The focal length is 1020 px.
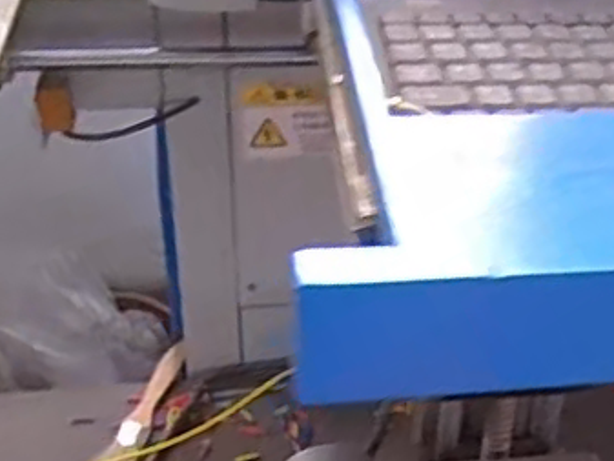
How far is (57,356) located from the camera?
1463 millimetres

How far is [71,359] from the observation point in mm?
1468

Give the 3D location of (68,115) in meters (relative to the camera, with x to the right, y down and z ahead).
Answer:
(-0.136, -0.066, 0.605)

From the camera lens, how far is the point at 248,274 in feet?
2.397

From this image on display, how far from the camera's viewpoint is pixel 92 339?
1.475m

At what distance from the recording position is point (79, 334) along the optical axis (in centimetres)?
146.9

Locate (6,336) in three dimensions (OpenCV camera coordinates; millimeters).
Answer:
(-402, 142, 1447)

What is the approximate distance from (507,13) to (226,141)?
241mm

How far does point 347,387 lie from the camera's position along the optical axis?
0.323m

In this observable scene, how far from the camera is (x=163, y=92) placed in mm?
646

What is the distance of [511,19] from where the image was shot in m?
0.488

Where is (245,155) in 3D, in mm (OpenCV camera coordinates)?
(-40, -50, 683)

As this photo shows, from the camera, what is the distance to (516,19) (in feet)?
1.602
